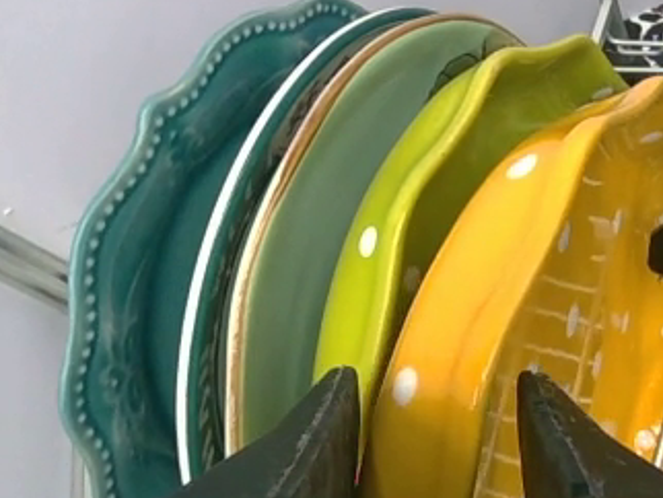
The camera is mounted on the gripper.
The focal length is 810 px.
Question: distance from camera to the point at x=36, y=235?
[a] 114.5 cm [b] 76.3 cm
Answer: b

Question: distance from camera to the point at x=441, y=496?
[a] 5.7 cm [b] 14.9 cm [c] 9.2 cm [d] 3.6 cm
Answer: b

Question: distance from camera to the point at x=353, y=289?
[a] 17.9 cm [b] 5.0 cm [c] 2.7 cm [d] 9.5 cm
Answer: a

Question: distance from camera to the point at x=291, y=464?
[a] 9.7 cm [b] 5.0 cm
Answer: a

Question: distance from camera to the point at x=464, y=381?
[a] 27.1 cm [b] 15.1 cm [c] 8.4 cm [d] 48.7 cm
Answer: b

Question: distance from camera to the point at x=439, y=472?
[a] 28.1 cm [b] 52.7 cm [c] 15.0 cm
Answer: c

